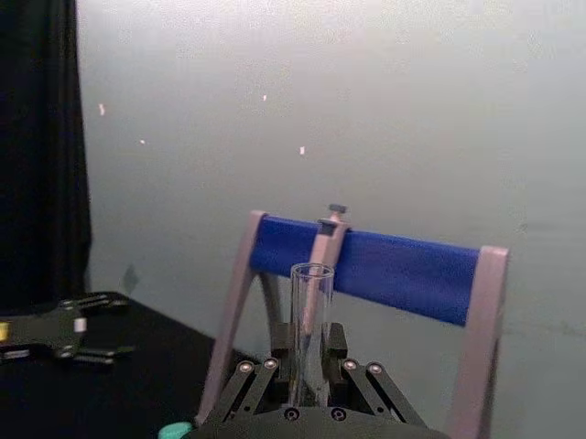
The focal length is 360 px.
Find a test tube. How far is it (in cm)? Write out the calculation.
Location: (312, 279)
Edges: (292, 334), (329, 335)
Size in the image = sqrt((329 - 292)^2 + (335 - 334)^2) = 37 px
Actual size: about 1.5 cm
Depth = focal length * actual size / size in the image = 360 * 1.5 / 37 = 14.6 cm
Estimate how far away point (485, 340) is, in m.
0.291
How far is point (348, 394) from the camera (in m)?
0.134
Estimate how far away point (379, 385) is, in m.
0.128
